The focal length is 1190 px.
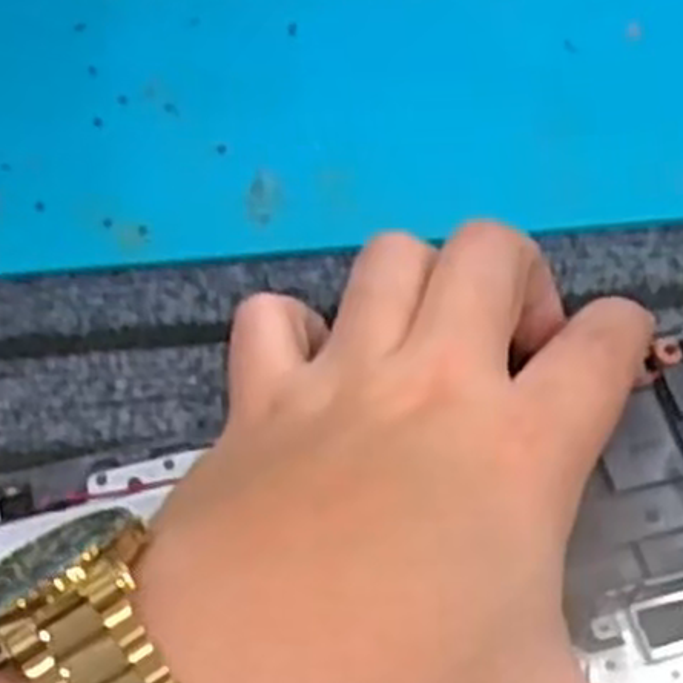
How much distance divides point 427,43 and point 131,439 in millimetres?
171

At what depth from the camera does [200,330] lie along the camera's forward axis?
0.34m

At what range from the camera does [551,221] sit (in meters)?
0.37

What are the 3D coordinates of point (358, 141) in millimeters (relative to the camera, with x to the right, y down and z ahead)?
(5, -62, 379)

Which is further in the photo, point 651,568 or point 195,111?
point 195,111

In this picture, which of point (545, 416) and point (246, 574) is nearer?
point (246, 574)

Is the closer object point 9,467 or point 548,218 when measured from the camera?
point 9,467

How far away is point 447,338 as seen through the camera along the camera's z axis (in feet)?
0.94

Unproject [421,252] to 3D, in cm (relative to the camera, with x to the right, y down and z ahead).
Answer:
(2.0, -2.2, 30.3)

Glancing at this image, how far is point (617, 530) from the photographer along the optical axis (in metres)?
0.31

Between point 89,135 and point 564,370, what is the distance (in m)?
0.17

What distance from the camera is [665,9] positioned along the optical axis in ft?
1.36

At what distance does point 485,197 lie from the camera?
373 millimetres

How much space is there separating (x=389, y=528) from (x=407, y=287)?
0.262ft

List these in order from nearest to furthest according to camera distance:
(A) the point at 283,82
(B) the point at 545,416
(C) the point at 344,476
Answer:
(C) the point at 344,476 < (B) the point at 545,416 < (A) the point at 283,82

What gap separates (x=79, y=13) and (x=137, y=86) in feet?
0.13

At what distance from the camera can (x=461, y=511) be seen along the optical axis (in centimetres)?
24.3

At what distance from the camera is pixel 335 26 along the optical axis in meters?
0.40

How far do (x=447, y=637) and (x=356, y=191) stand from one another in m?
0.17

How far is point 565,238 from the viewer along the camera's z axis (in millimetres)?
365

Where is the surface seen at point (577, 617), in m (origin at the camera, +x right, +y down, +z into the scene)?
(0.059, 0.069, 0.296)

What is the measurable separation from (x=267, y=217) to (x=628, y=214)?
4.32 inches

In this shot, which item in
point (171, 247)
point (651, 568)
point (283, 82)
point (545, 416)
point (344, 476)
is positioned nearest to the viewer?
point (344, 476)
